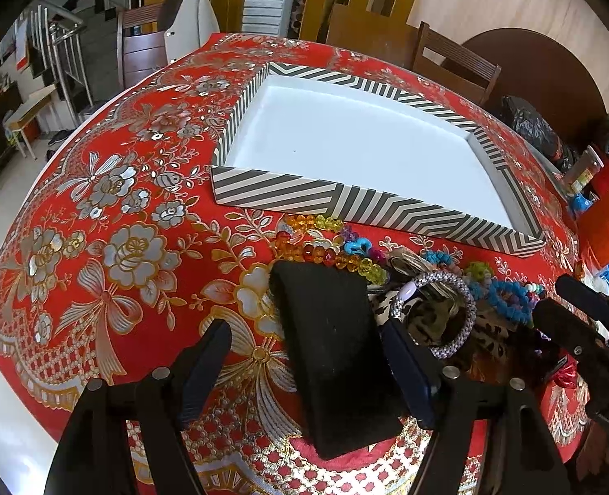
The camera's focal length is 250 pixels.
| camera range to pixel (453, 278) | 0.132 m |
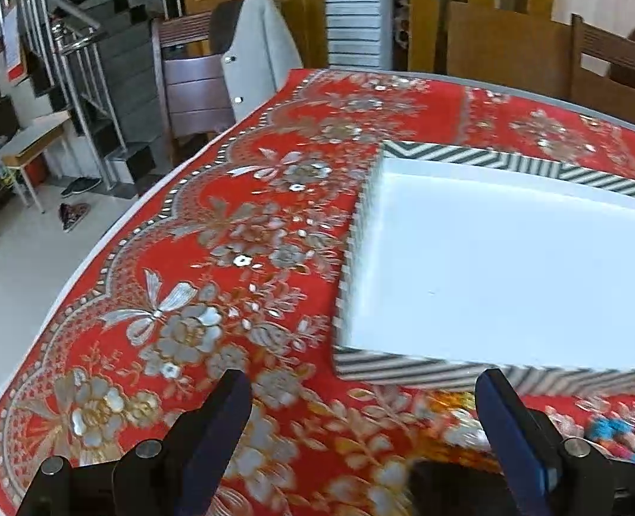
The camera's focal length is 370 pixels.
| camera range to pixel (160, 388) | 0.209 m |
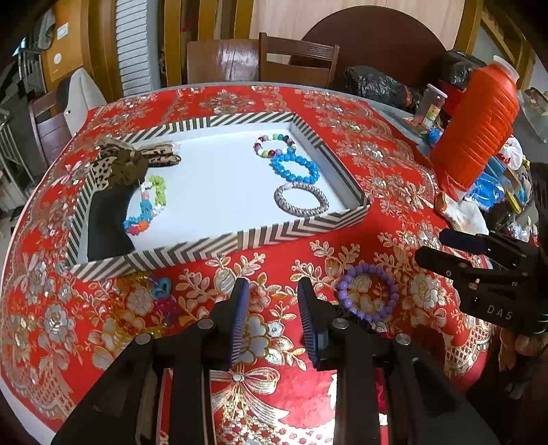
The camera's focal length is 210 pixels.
| camera range to pixel (156, 157) | 0.253 m |
